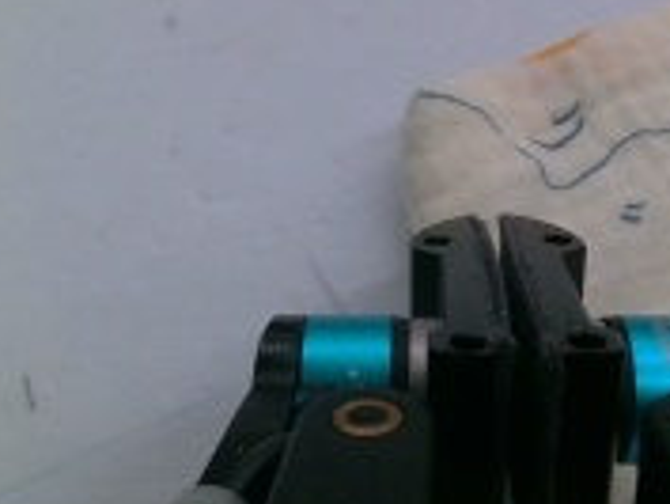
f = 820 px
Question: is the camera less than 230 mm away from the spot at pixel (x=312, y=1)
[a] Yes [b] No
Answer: [a] Yes

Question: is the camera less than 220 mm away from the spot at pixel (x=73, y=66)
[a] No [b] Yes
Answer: [b] Yes

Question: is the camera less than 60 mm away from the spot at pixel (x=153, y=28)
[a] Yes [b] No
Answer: [b] No

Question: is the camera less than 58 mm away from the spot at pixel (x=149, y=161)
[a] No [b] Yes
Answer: [a] No

